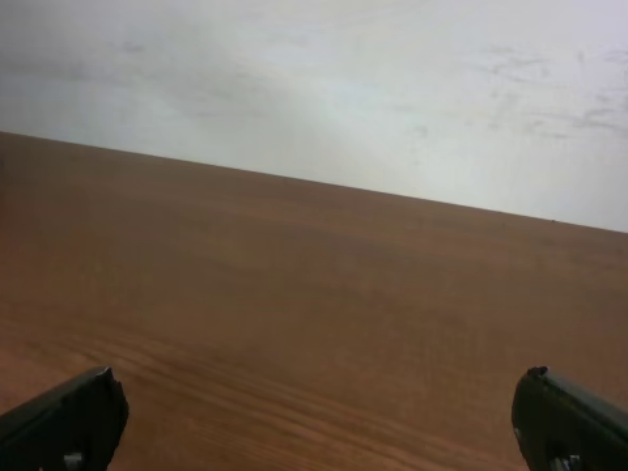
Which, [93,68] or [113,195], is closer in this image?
[113,195]

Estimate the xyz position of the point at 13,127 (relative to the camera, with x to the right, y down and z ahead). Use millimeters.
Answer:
(-574, -206, 806)

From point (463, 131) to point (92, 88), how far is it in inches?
23.68

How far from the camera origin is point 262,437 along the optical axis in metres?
0.273

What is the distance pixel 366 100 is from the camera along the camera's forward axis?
1.909 feet

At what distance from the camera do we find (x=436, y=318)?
1.255 feet

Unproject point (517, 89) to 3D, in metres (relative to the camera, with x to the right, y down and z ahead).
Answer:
(0.252, -0.181, 0.521)

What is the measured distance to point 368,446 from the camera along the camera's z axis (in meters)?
0.270

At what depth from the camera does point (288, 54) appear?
0.587 meters

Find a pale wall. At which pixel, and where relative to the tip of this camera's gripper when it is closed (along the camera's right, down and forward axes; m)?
(359,79), offset (0.061, -0.246, 0.478)

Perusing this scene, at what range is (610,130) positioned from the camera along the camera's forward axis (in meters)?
0.509

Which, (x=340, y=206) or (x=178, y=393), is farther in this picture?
(x=340, y=206)

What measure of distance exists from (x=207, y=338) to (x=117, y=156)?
1.632 feet

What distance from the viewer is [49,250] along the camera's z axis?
1.497 ft

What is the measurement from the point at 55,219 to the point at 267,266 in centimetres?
28.3

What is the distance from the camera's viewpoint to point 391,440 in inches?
10.80

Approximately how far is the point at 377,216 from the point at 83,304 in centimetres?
35.2

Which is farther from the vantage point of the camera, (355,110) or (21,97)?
(21,97)
